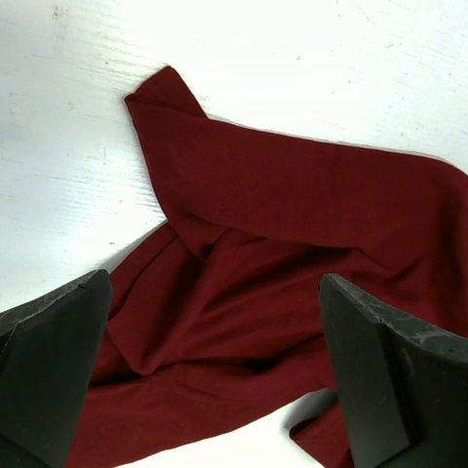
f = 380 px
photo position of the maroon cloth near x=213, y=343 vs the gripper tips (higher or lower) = lower
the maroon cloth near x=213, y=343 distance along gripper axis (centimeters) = 5
